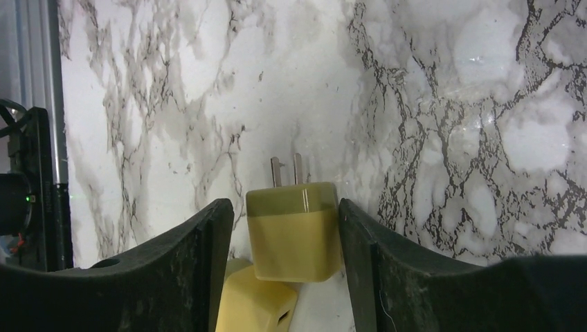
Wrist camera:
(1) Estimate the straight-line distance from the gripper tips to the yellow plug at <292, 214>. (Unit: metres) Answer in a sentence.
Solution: Measured from the fingertips, the yellow plug at <292, 214> is 0.011 meters away.
